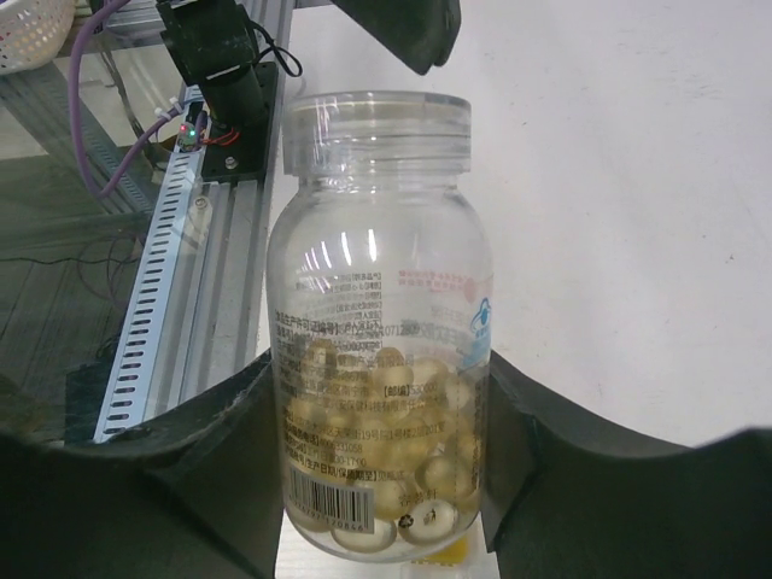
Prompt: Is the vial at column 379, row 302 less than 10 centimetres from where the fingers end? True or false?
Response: true

